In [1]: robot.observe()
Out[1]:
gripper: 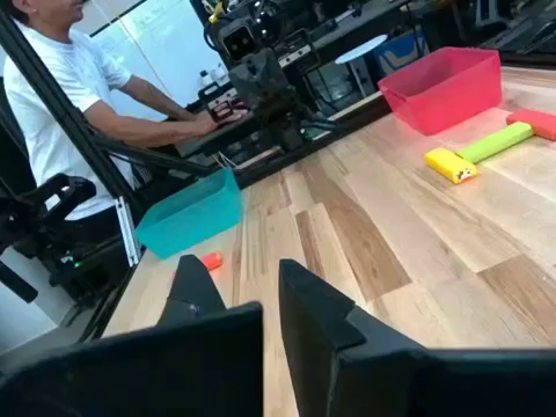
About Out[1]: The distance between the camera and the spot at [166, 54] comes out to 3.01 m.
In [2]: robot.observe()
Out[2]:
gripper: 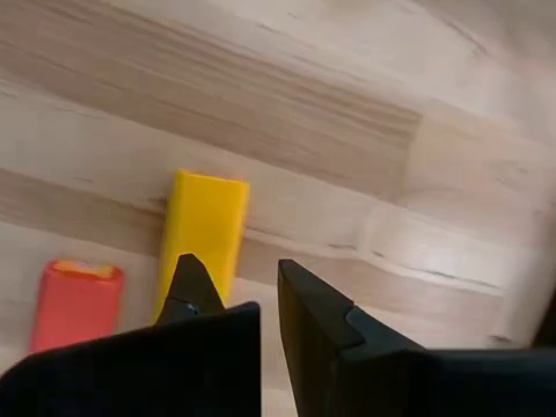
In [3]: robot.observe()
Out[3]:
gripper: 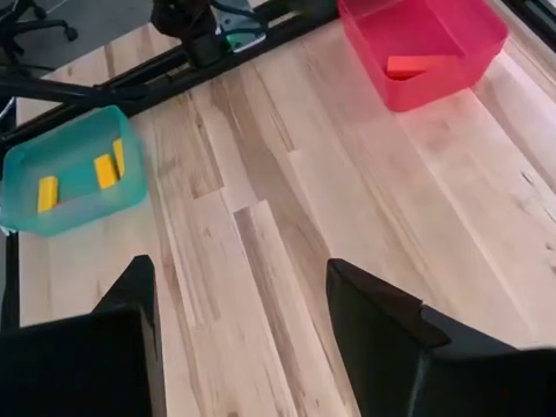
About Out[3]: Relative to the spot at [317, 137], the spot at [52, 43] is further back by 1.60 m.
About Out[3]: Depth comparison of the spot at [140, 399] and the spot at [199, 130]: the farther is the spot at [199, 130].
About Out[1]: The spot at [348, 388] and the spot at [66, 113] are 0.78 m apart.
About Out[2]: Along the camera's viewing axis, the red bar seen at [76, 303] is 0.12 m out.
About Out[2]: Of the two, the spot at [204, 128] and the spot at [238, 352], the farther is the spot at [204, 128].
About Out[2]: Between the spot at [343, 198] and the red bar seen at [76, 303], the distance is 0.11 m.
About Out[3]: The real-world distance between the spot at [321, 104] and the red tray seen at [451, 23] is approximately 0.18 m.
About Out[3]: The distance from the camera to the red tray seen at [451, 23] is 0.48 m.
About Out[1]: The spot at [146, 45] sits 2.98 m from the camera.
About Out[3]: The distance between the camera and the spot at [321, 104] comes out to 0.49 m.
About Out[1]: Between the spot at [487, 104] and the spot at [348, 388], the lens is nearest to the spot at [348, 388].
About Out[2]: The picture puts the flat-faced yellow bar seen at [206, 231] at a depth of 0.13 m.
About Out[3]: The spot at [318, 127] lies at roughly 0.48 m from the camera.
